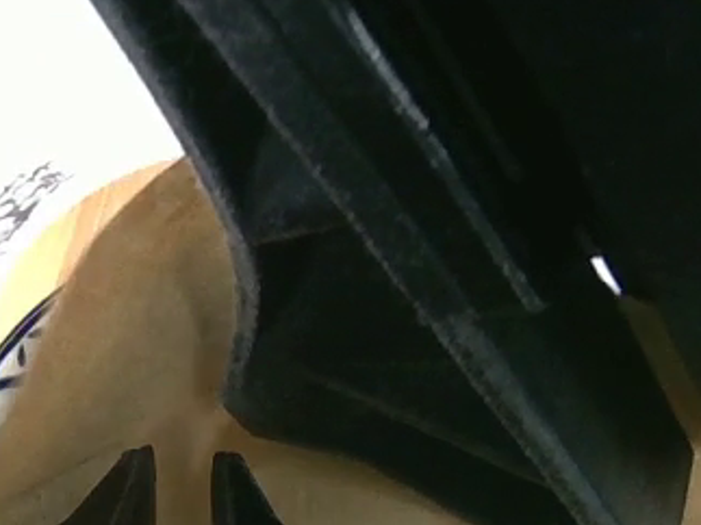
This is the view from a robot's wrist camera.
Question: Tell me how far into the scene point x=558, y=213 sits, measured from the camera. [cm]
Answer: approx. 7.0 cm

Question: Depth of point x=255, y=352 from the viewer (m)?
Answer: approx. 0.119 m

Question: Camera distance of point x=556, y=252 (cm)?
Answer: approx. 7.0 cm

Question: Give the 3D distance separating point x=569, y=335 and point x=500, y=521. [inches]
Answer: approx. 1.7 in

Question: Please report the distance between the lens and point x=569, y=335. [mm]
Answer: approx. 83 mm

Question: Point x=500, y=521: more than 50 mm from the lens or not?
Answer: yep

